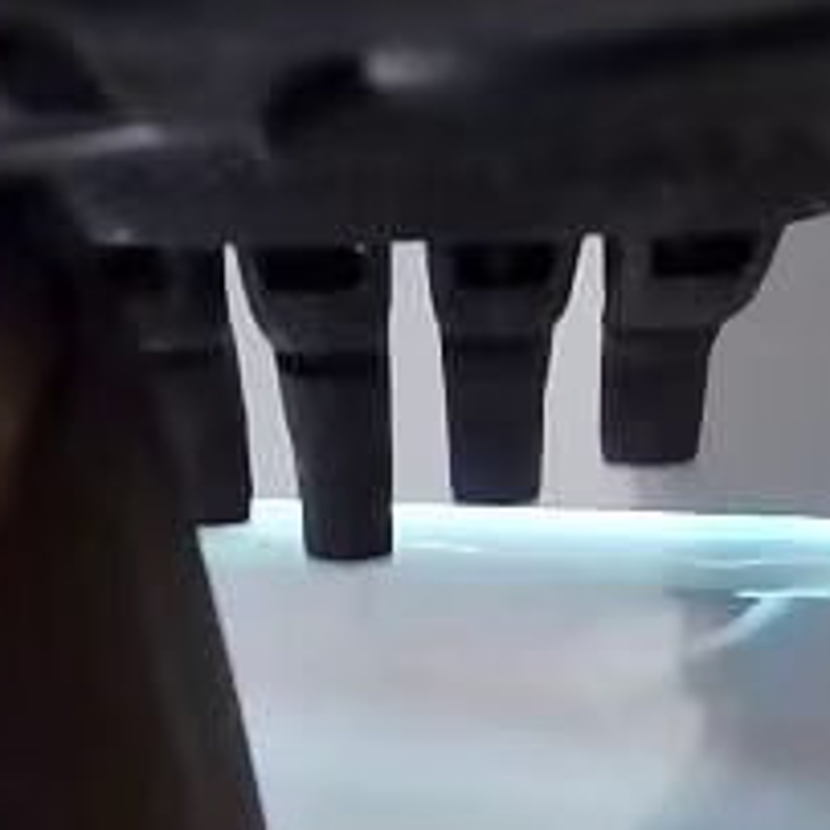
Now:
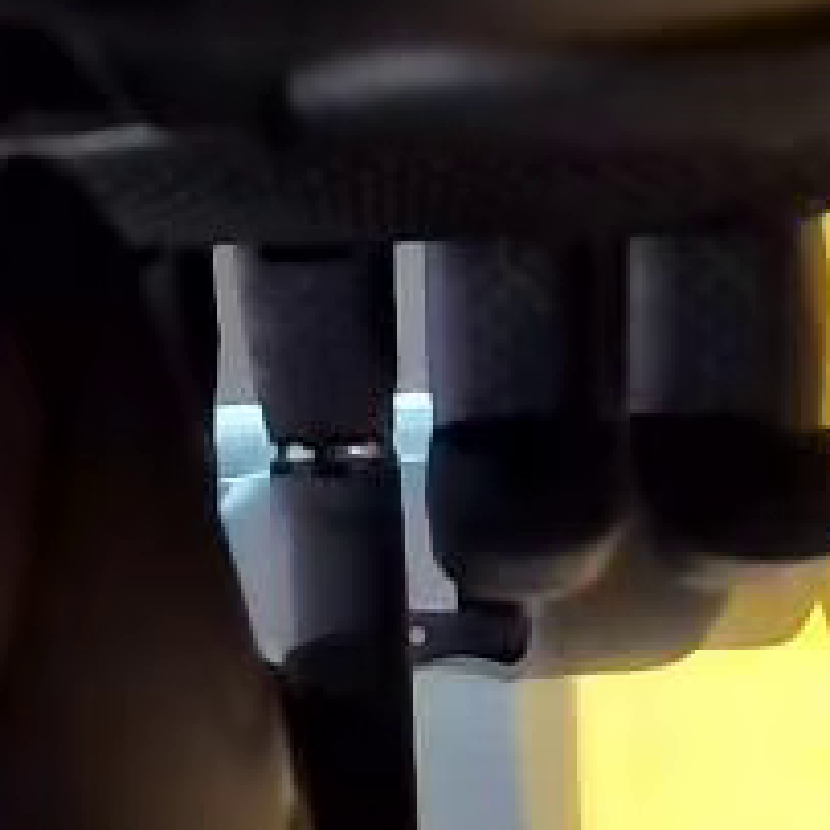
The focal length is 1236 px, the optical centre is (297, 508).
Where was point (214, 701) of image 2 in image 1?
on the gripper
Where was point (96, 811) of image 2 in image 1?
on the gripper
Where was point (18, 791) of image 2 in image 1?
on the gripper
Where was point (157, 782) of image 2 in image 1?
on the gripper
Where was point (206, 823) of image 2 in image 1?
on the gripper
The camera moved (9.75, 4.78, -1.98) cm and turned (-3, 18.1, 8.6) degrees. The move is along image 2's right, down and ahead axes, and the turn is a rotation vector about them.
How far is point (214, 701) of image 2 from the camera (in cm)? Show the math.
In image 1: it moves with the camera, so can't triangulate
Depth by eye ≈ 7.1 cm
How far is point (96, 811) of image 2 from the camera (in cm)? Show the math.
In image 1: it moves with the camera, so can't triangulate
Depth by eye ≈ 6.1 cm
